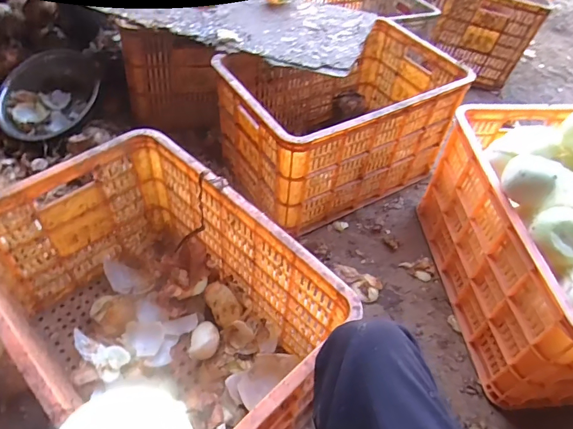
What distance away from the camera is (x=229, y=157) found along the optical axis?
1078 millimetres

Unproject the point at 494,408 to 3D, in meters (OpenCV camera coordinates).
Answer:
(0.377, 0.351, 0.778)

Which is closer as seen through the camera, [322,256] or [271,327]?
[271,327]

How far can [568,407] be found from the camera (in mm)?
788

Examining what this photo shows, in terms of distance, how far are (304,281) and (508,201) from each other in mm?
370

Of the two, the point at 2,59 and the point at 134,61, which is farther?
the point at 2,59

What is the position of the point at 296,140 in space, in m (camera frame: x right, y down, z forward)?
(0.018, -0.136, 0.787)

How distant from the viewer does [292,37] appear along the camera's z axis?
1001 millimetres

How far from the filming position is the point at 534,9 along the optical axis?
50.43 inches

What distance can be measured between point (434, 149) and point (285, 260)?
2.057 ft

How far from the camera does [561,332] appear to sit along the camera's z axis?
0.599 m

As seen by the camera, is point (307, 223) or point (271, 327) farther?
point (307, 223)

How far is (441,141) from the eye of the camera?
1.070 metres

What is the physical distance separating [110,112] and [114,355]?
72.0cm

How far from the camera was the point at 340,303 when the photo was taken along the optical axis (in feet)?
1.941

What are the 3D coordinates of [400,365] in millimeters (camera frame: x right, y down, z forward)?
(115, 154, 436)

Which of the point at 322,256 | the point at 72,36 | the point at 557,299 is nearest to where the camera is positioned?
the point at 557,299

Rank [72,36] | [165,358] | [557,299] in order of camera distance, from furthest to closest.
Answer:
[72,36], [165,358], [557,299]

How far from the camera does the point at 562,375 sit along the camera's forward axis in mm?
655

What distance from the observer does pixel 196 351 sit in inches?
30.41

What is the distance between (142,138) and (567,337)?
29.02 inches

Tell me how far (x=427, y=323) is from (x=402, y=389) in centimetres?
52.1

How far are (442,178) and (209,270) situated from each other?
0.538 meters
